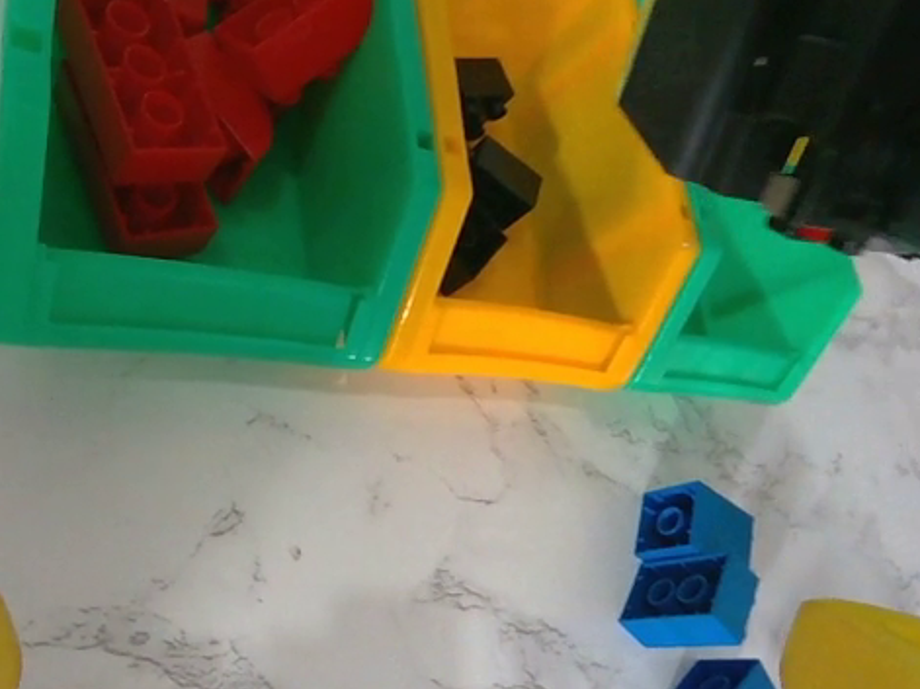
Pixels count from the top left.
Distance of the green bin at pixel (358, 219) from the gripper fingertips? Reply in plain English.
The distance separating the green bin at pixel (358, 219) from the fingertips is 7.4 inches.

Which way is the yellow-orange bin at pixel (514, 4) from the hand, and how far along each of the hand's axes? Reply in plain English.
The end effector reaches the yellow-orange bin at pixel (514, 4) with its fingertips after moving 1.9 inches right, 2.3 inches up and 12.2 inches forward.

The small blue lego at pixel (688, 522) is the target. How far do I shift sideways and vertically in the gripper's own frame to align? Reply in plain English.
The in-plane displacement from the gripper axis to the small blue lego at pixel (688, 522) amounts to 4.9 inches right and 5.5 inches down.

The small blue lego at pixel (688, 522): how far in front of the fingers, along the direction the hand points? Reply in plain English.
In the pointing direction, the distance still to close between the jaws and the small blue lego at pixel (688, 522) is 7.8 inches.

